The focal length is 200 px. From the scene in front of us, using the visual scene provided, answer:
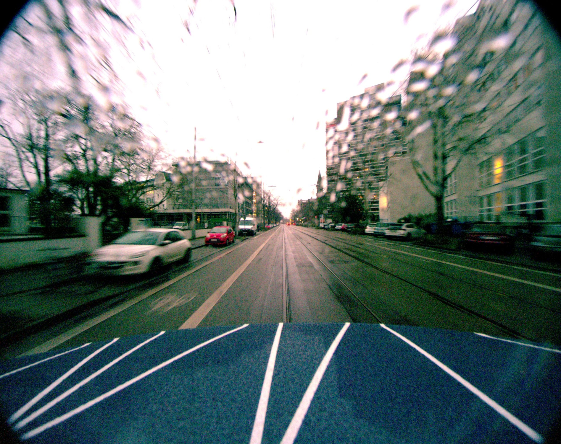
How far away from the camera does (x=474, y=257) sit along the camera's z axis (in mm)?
9357

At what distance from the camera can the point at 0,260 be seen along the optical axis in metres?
6.17

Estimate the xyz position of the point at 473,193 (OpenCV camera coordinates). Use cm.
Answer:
(2258, -361, 2315)

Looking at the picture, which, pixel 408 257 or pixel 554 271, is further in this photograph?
pixel 408 257

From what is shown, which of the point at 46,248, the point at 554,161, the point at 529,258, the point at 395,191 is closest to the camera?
the point at 46,248

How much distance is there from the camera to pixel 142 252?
604 centimetres

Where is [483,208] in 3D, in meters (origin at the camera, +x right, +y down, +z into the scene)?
(23.33, -1.83, 22.72)

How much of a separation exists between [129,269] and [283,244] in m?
11.2

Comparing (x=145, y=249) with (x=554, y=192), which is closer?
(x=145, y=249)

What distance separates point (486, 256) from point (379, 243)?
618 centimetres

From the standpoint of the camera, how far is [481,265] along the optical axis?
956 cm

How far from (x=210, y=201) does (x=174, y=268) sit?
5672cm

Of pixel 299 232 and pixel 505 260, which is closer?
pixel 505 260

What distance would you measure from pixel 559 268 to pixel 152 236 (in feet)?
47.7

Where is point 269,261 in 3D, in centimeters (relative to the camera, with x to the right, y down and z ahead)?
(-53, 165, 871)

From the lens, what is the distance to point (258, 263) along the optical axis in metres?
8.18

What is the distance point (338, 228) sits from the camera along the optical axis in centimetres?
3602

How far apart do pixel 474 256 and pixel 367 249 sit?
4841 mm

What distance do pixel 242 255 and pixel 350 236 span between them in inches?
616

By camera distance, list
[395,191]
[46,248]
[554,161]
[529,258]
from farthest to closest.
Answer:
[395,191] > [554,161] > [529,258] > [46,248]

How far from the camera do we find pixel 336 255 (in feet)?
33.2

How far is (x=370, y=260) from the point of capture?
8.62 m

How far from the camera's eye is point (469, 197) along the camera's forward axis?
23328mm
